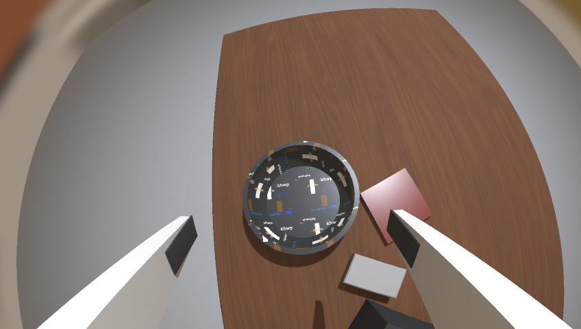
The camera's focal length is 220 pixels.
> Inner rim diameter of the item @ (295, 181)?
0.111 m
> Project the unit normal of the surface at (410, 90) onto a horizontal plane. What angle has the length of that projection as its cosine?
90°
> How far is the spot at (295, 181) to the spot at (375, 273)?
0.134 m
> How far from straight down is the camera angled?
25°
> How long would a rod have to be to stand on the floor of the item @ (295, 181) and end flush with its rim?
0.029 m
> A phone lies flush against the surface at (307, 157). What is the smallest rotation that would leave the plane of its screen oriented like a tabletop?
58°
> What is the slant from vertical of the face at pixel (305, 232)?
90°
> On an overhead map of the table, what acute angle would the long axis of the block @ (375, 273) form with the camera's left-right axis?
23°
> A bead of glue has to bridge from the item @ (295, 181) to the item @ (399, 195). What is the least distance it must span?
0.012 m
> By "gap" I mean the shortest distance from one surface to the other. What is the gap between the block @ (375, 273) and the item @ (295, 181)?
0.023 m
